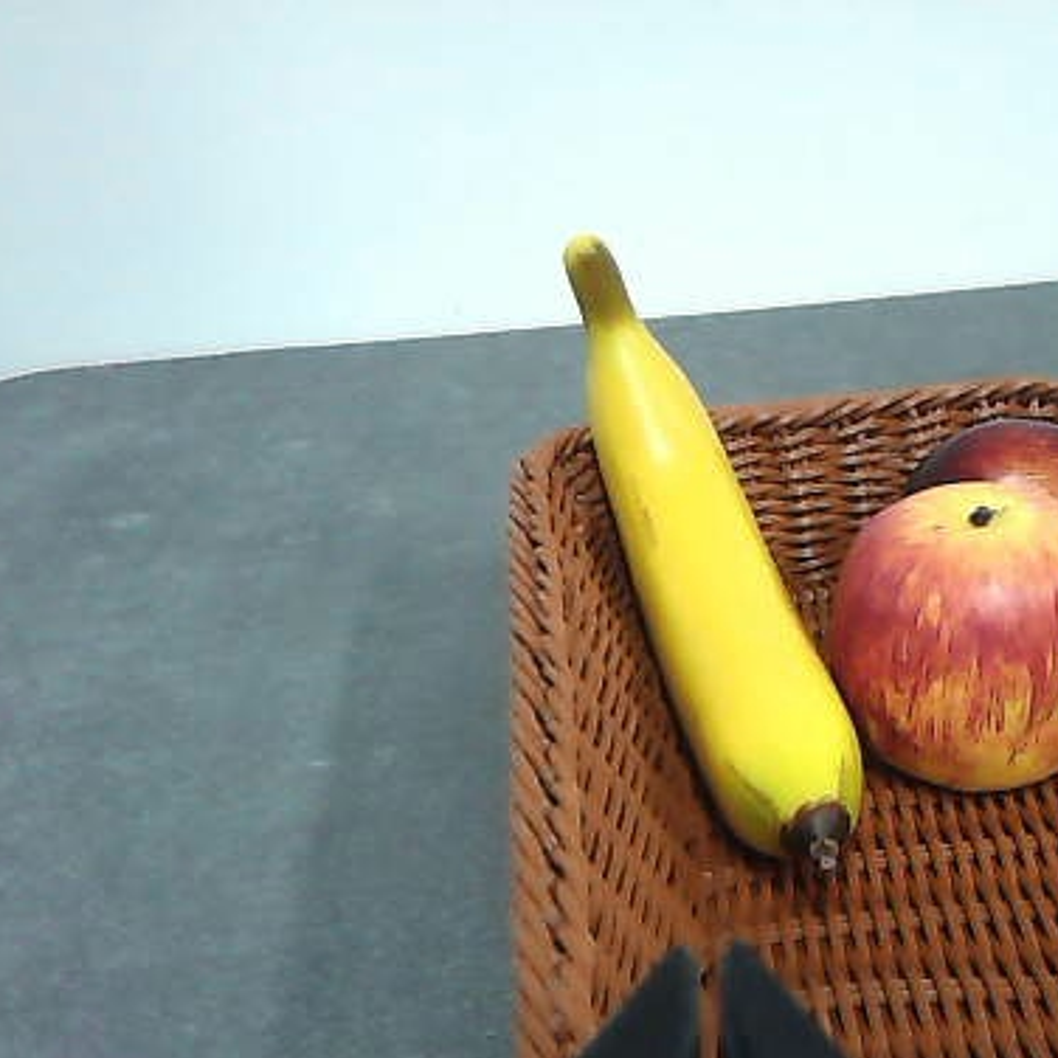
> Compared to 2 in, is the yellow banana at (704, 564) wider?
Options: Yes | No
No
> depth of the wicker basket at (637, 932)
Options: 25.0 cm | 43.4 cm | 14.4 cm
25.0 cm
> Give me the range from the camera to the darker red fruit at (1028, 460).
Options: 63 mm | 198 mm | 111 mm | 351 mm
351 mm
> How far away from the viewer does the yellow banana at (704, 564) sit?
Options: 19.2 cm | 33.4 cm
33.4 cm
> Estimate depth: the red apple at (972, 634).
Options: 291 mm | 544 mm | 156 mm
291 mm
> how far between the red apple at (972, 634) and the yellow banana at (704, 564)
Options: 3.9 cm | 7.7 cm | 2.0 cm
7.7 cm
